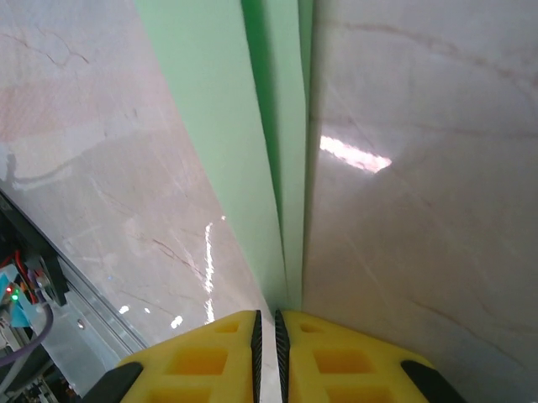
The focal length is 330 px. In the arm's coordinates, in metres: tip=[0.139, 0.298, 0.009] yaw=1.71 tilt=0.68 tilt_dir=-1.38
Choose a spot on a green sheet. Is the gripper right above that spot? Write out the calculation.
Green sheet: at (198, 37)
Going straight down, the gripper lands at: (277, 320)
Gap right in the image ≈ -0.019 m
Gap up in the image ≈ 0.072 m
Image right, in the arm's axes = (cos(yaw), sin(yaw)) = (cos(1.71), sin(1.71)) = (-0.139, 0.990)
Image up, in the arm's axes = (-sin(yaw), cos(yaw)) = (-0.990, -0.139)
Move = gap right × image right + gap up × image up = -0.019 × (-0.139, 0.990) + 0.072 × (-0.990, -0.139) = (-0.069, -0.029) m
Goal = tip + move = (0.139, 0.298) + (-0.069, -0.029) = (0.070, 0.269) m
Length of the move = √((-0.069)² + (-0.029)²) = 0.075 m
Lined up (within 0.02 m)? 0.075 ≥ 0.02, so no
